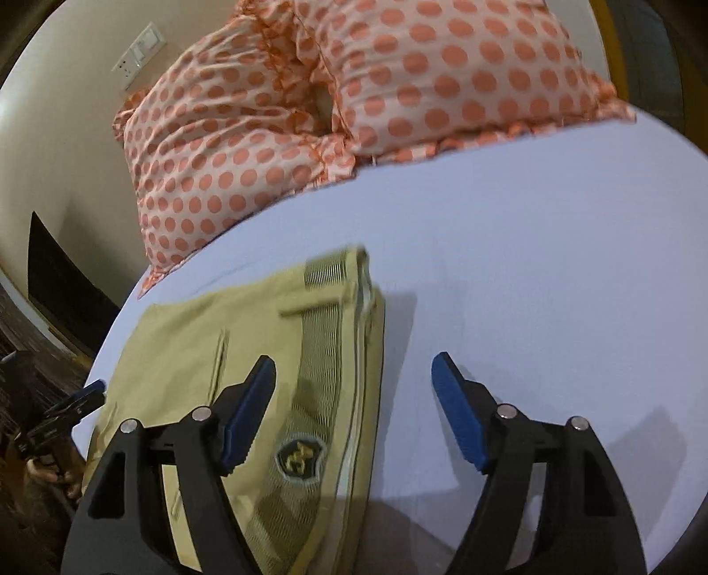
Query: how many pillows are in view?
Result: Two pillows
Query: How far away from the viewer does the pants seen at (186, 354) sit (centimeters)? No need to be exact.
Result: The camera depth at the pants seen at (186, 354) is 18 cm.
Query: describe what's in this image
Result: A khaki garment with a ribbed stripe and a dark badge lies on a pale surface in front of orange polka-dot pillows, with black gripper jaws with blue pads in the foreground and another gripper at the left edge.
Query: how far is the spot at pixel (216, 302) from the dark badge label seen at (301, 458) in real life
In centimeters, please. No need to be exact.
Result: The distance of the dark badge label seen at (301, 458) from the spot at pixel (216, 302) is about 14 cm.
Query: Looking at this photo, what's the depth of the dark badge label seen at (301, 458) (centimeters)? No need to be exact.
Result: Looking through the camera, the dark badge label seen at (301, 458) is about 10 cm away.
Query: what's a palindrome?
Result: A palindrome is a word or phrase that reads the same forwards and backwards, like "level".
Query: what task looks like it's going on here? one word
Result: Folding
